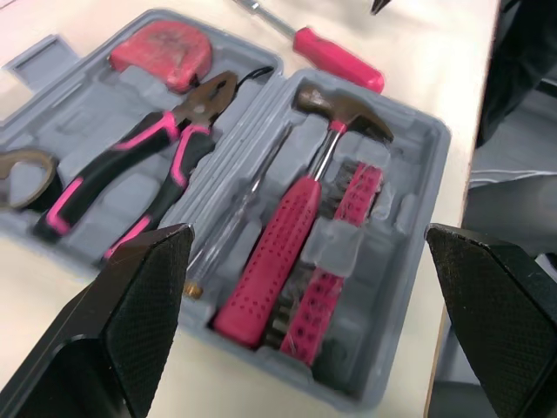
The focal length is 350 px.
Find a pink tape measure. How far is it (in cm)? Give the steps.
Pixel: (160, 54)
Edge pixels: (129, 38), (210, 69)
Size in pixels = √((210 - 129)² + (69 - 38)²) = 87 px
Physical size ≈ 6.2 cm
Distance = focal length × physical size / size in pixels = 350 × 6.2 / 87 = 24.9 cm
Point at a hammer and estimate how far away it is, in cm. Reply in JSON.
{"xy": [296, 218], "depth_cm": 19.3}
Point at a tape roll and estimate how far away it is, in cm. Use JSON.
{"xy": [17, 170], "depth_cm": 19.3}
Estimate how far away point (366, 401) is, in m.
0.148
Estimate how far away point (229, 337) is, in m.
0.158
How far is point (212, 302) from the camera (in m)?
0.170
